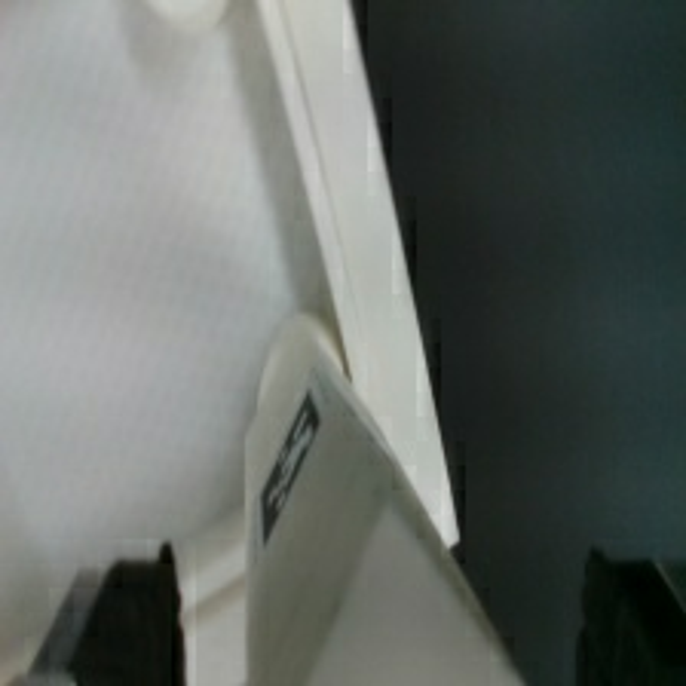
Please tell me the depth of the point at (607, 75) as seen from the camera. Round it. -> 20cm
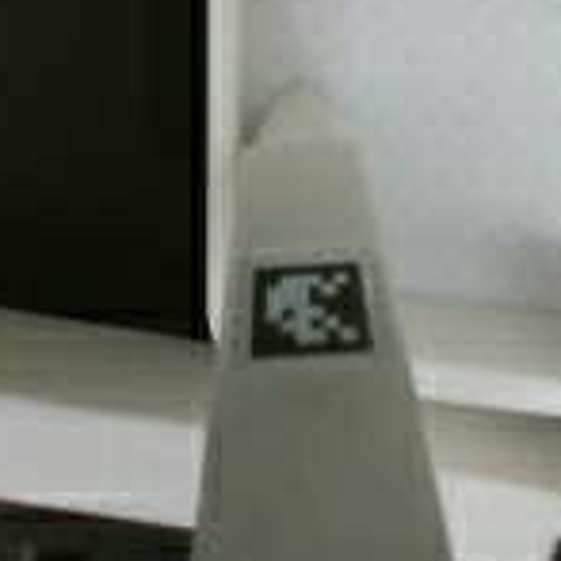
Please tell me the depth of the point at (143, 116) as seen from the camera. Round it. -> 19cm
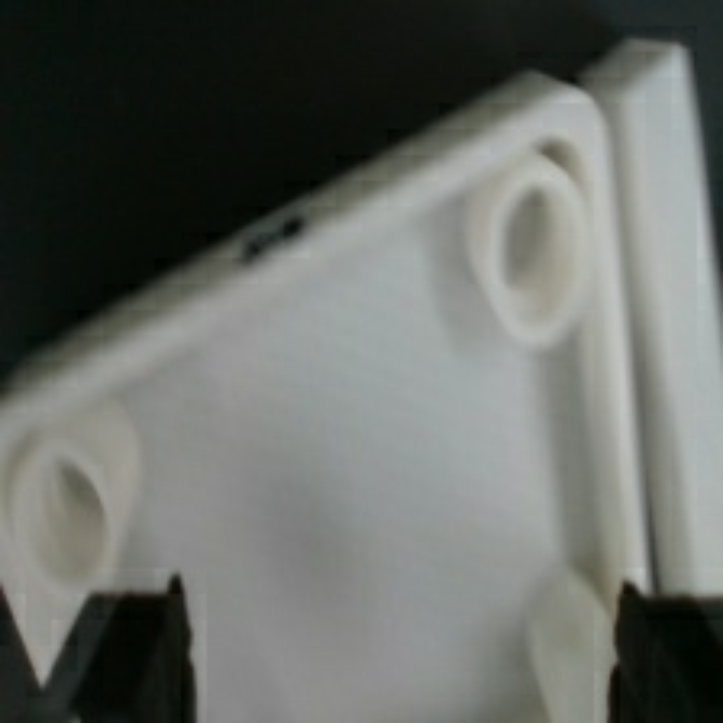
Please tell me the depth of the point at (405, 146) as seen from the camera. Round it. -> 18cm
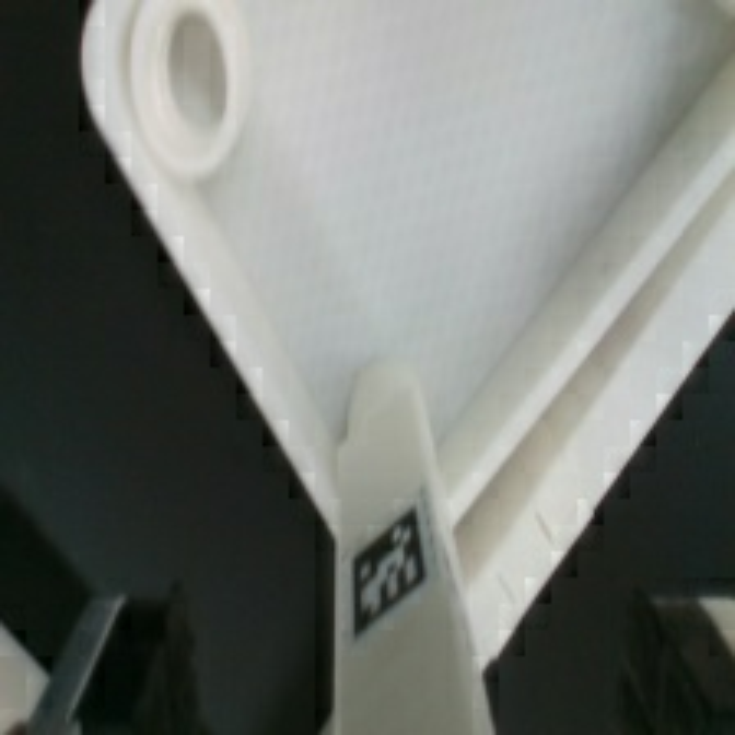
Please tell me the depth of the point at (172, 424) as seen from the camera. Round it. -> 21cm
